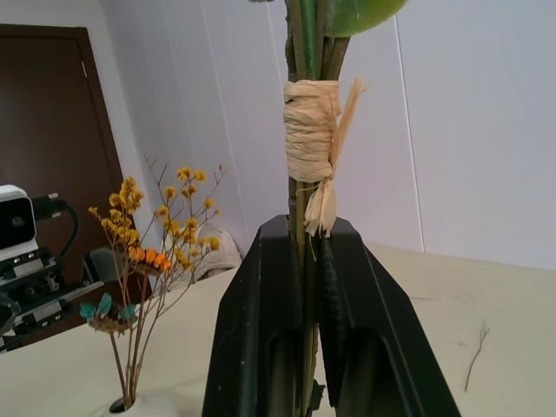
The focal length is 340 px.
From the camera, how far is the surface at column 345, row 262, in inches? 2.7 in
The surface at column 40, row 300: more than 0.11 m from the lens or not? Yes
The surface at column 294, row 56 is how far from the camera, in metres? 0.076 m
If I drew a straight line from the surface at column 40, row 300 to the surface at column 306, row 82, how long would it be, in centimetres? 30.0 cm
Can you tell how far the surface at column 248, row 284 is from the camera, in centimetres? 6.5 cm
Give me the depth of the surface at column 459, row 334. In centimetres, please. 46.2 cm
